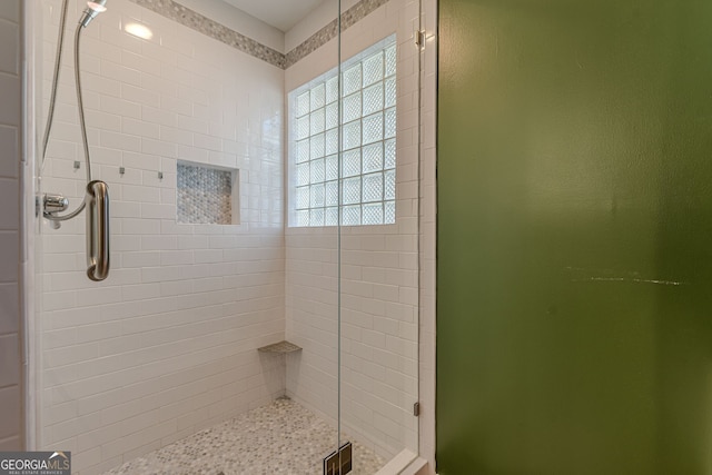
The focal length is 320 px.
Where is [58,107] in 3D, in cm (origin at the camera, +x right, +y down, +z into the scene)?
(-129, -56, 137)

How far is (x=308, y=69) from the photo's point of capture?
206 centimetres

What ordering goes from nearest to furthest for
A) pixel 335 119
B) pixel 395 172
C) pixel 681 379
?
pixel 681 379
pixel 395 172
pixel 335 119

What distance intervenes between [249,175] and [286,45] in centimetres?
96

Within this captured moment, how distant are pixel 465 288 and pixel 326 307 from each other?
94 cm

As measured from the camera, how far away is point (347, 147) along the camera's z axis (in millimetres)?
1878

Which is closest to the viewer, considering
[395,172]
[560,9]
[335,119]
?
[560,9]

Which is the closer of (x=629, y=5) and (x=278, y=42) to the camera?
(x=629, y=5)

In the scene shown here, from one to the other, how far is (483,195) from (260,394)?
184cm

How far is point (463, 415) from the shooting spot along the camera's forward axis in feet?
4.25

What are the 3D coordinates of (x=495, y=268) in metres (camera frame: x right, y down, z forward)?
(0.53, 0.12, 1.20)

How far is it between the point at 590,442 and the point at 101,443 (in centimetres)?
203

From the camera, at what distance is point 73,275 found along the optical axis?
1429 mm

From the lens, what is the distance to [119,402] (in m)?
1.55

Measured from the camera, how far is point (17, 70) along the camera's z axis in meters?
0.54

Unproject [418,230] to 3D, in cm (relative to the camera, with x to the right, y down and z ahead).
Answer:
(29, -3, 146)

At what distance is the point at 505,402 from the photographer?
118 centimetres

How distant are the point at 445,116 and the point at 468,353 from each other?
0.99 metres

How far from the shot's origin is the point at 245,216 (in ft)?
6.70

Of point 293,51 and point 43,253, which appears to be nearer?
point 43,253

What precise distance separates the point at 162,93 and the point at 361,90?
3.50 ft

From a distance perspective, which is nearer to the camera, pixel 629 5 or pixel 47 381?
pixel 629 5

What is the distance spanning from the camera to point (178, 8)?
1742 millimetres
